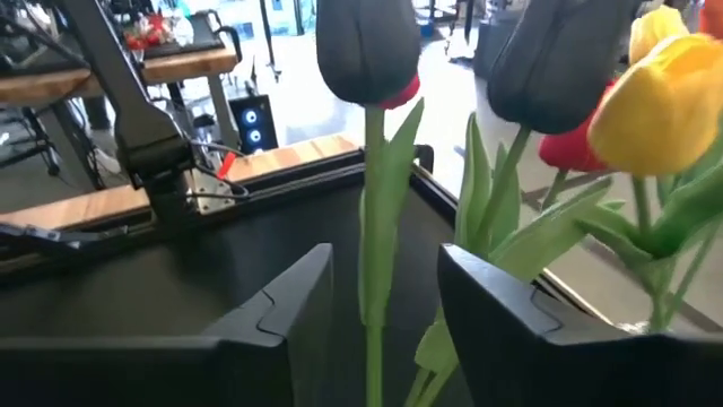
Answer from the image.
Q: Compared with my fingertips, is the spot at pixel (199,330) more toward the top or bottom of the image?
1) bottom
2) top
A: 1)
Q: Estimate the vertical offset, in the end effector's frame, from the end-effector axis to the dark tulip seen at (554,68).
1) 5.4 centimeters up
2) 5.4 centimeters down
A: 1)
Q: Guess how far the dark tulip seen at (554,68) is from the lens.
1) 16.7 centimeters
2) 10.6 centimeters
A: 2)
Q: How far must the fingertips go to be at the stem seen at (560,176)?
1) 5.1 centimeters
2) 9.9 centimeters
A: 2)
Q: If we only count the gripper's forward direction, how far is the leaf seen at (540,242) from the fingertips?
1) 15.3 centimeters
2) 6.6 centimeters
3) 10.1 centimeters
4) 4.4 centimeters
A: 4)
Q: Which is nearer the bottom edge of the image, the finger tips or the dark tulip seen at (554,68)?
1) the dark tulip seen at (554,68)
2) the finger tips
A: 2)
